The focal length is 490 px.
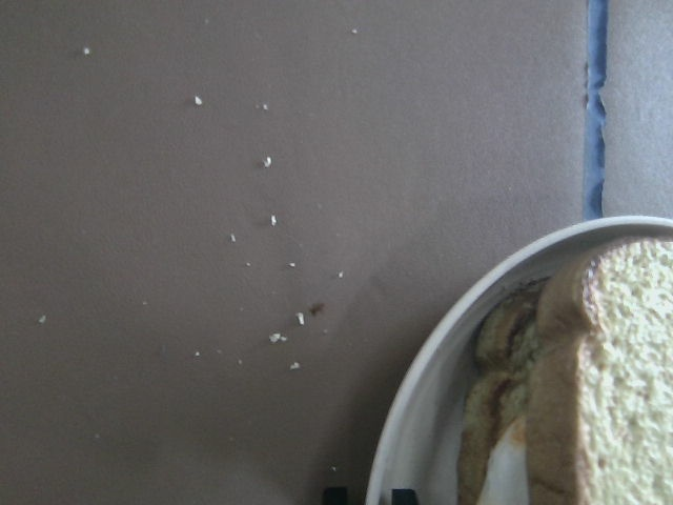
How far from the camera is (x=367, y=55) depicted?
0.170 metres

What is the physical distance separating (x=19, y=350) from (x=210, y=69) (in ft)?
0.332

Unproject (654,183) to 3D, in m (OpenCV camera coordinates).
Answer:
(0.132, -0.030, 0.202)

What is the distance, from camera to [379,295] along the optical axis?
168mm

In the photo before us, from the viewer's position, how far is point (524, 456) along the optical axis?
0.130 metres

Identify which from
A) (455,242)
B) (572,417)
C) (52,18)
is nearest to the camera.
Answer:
(572,417)

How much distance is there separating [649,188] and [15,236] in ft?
0.756

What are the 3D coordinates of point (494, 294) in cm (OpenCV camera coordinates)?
(5.5, 1.3, 17.0)

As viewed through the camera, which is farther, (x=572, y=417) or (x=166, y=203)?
(x=166, y=203)

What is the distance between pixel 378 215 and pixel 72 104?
0.330ft

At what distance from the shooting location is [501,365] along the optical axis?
15.5cm

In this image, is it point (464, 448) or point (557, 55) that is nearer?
point (464, 448)

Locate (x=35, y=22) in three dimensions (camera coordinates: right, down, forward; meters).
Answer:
(-0.088, -0.068, 0.142)

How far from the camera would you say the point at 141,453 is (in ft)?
0.482

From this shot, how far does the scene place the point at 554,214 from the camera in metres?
0.188

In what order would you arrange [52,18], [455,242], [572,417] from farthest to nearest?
[455,242] > [52,18] > [572,417]

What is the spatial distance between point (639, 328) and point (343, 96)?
0.377 feet

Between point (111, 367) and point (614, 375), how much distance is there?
141 mm

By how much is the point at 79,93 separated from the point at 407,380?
137mm

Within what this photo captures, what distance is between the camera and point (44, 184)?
0.142 metres

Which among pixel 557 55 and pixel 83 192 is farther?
pixel 557 55

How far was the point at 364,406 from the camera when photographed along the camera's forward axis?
0.166 m

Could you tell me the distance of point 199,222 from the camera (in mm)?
153
